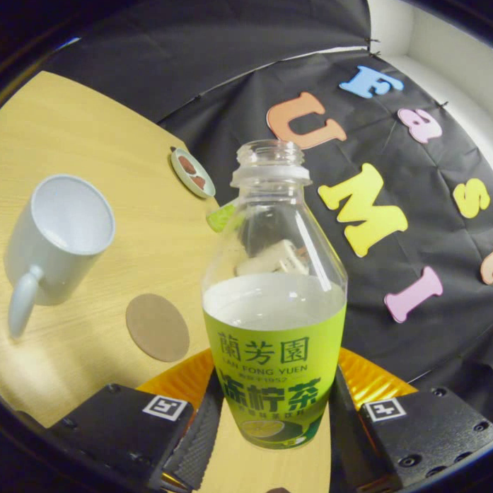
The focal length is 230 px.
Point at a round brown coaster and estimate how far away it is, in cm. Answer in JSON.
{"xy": [158, 331], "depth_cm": 25.9}
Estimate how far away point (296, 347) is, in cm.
7.9
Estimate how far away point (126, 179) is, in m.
0.371
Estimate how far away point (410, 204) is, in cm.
80.6
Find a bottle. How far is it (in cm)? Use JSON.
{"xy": [275, 274], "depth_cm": 8.3}
